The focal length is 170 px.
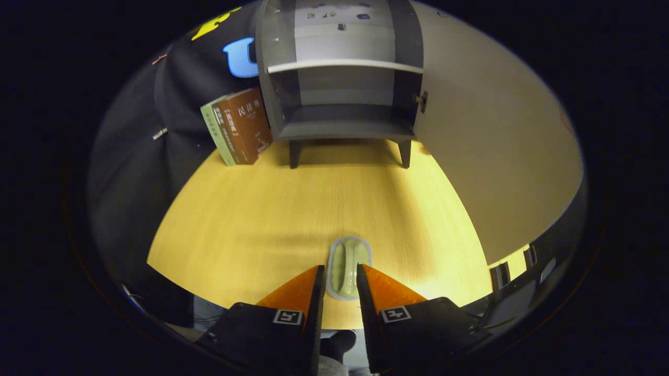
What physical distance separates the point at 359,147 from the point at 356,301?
499 millimetres

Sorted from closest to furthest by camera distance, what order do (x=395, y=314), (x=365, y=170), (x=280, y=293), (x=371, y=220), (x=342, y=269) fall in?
(x=395, y=314) < (x=280, y=293) < (x=342, y=269) < (x=371, y=220) < (x=365, y=170)

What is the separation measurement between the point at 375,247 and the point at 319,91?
0.602 meters

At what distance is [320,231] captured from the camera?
327 millimetres

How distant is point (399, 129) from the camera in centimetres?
38.7

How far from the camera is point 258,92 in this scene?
40.4 centimetres

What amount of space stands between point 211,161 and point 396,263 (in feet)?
2.420

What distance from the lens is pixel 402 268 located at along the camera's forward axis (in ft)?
0.860

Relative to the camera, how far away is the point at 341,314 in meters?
0.209

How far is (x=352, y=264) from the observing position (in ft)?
0.826

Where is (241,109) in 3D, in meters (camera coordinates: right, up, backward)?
(-0.281, 0.282, -0.379)

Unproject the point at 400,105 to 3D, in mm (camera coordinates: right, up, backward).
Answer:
(190, 317, -435)

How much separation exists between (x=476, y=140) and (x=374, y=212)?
10.11 inches

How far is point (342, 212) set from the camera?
35.9 centimetres

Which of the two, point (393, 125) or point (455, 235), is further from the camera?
point (393, 125)

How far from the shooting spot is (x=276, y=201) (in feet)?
1.275

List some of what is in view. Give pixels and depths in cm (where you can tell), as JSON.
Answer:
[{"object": "dark grey cabinet", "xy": [339, 128], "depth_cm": 39.3}, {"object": "white shelf", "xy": [345, 63]}, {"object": "clear wrapper", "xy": [349, 253]}, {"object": "wooden table", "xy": [251, 209], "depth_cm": 37.2}]

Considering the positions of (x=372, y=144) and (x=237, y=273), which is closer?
(x=237, y=273)
